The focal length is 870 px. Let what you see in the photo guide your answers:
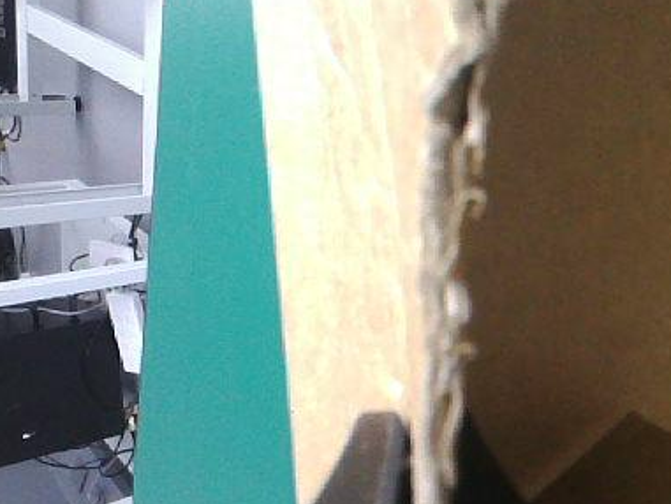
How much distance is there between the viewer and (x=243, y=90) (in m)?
0.507

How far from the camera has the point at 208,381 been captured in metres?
0.605

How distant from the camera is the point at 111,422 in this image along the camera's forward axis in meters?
2.911

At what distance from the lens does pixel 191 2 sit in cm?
54.5

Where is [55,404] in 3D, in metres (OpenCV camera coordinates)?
(-0.866, 0.475, 2.820)

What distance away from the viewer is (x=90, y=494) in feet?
9.874

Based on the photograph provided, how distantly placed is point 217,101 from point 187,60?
4.4 cm

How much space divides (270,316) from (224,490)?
158 millimetres

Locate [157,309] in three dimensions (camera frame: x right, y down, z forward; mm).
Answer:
(-130, 42, 655)

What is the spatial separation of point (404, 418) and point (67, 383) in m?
2.866

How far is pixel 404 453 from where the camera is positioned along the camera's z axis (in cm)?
10.3

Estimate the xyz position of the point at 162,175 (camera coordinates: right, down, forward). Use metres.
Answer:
(-0.118, -0.053, 0.612)

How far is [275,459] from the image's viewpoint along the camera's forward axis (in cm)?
54.5

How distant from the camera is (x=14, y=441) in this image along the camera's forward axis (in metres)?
2.790

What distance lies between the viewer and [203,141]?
21.92 inches
